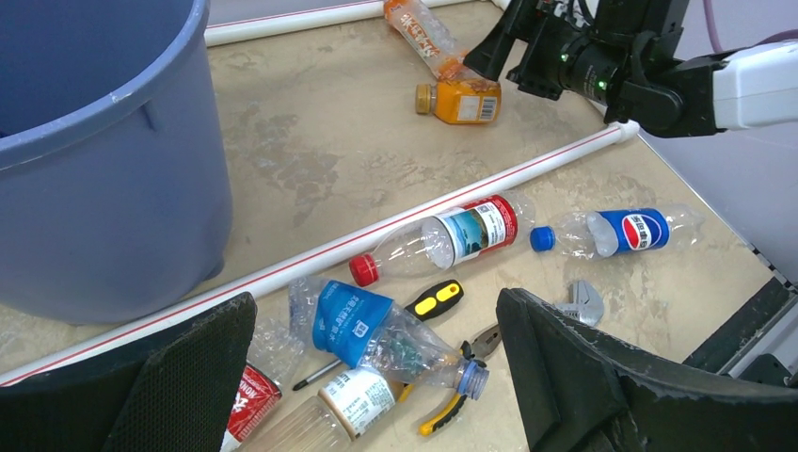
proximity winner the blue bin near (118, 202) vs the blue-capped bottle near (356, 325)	the blue bin
